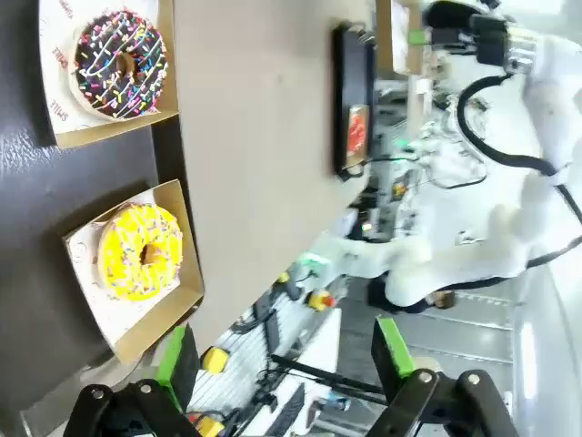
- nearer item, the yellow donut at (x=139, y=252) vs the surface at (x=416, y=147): the yellow donut at (x=139, y=252)
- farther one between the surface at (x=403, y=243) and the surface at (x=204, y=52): the surface at (x=403, y=243)
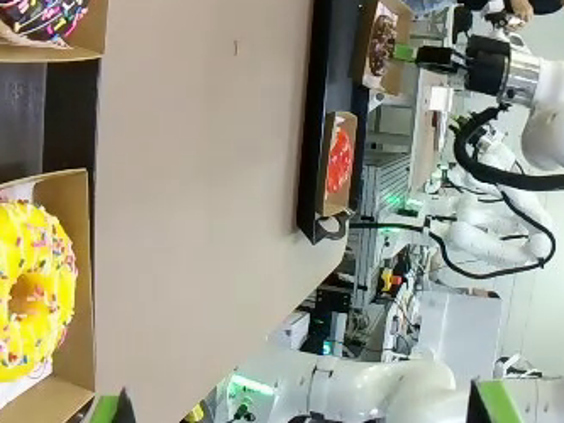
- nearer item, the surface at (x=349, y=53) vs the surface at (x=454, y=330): the surface at (x=349, y=53)
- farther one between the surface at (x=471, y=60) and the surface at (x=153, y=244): the surface at (x=471, y=60)
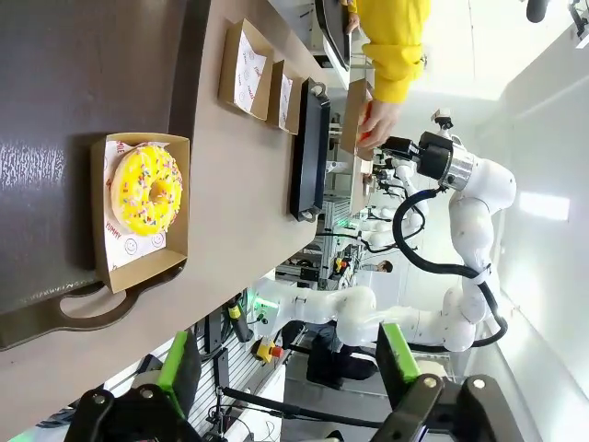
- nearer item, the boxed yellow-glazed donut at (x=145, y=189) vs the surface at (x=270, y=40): the boxed yellow-glazed donut at (x=145, y=189)
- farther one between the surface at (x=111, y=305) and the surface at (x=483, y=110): the surface at (x=483, y=110)
